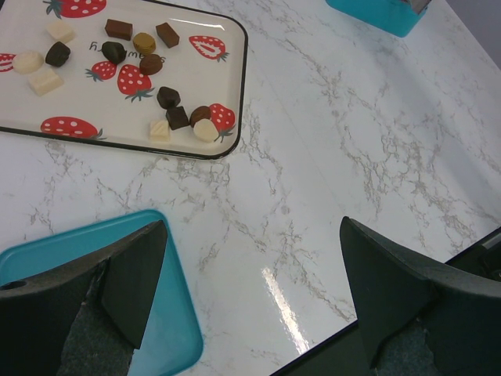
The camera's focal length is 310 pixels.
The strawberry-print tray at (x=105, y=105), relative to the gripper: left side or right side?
Left, that's it.
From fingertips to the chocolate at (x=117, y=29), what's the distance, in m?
Something like 0.438 meters.
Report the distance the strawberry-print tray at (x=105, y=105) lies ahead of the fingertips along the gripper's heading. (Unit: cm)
Roughly 27.3 centimeters ahead of the tips.
